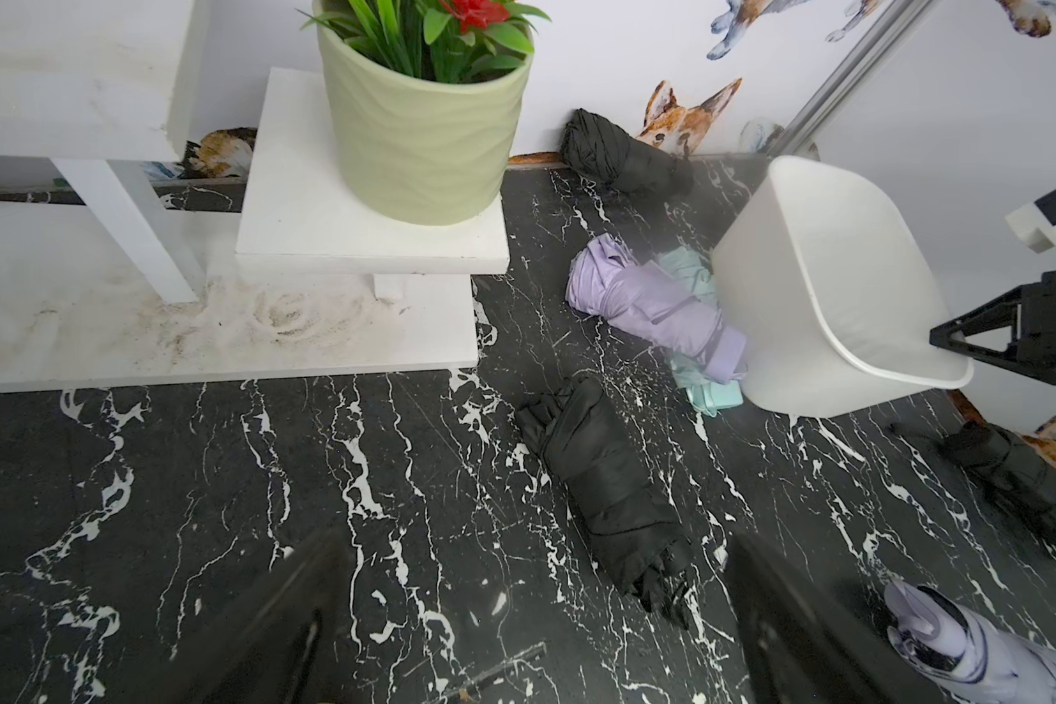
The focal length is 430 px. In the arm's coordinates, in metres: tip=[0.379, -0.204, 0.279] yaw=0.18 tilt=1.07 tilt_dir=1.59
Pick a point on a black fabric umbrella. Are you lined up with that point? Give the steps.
Black fabric umbrella: at (571, 426)
Going straight down, the gripper lands at: (440, 593)
Offset right in the picture ≈ 0.085 m
Offset up in the picture ≈ 0.104 m
Picture right, in the arm's axes = (cos(yaw), sin(yaw)) = (cos(0.18), sin(0.18)) = (0.984, 0.179)
Picture up, in the arm's axes = (-sin(yaw), cos(yaw)) = (-0.179, 0.984)
Move = offset right × picture right + offset up × picture up = 0.085 × (0.984, 0.179) + 0.104 × (-0.179, 0.984) = (0.065, 0.118) m
Target = tip + move = (0.379, -0.204) + (0.065, 0.118) = (0.444, -0.086) m
Distance to move = √(0.065² + 0.118²) = 0.135 m
Lined up (within 0.02 m)? 0.135 ≥ 0.02, so no
